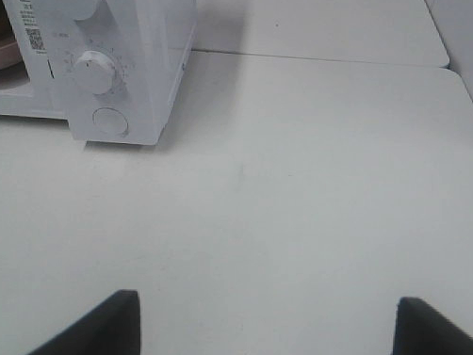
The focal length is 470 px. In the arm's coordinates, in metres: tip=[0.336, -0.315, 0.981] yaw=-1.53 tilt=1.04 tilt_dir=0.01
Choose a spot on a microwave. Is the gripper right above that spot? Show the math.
Microwave: pixel (94, 61)
Where the gripper would land: below the image
Error right in the image ≈ -0.149 m
Error up in the image ≈ 0.326 m
Image right, in the arm's axes = (cos(yaw), sin(yaw)) = (cos(-1.53), sin(-1.53)) = (0.041, -0.999)
Image up, in the arm's axes = (-sin(yaw), cos(yaw)) = (0.999, 0.041)
Move = error right · image right + error up · image up = -0.149 · (0.041, -0.999) + 0.326 · (0.999, 0.041) = (0.320, 0.162) m
New position = tip + move = (0.336, -0.315) + (0.320, 0.162) = (0.656, -0.153) m
Length of the move = √(0.320² + 0.162²) = 0.359 m
Lined up (within 0.02 m)? 0.359 ≥ 0.02, so no
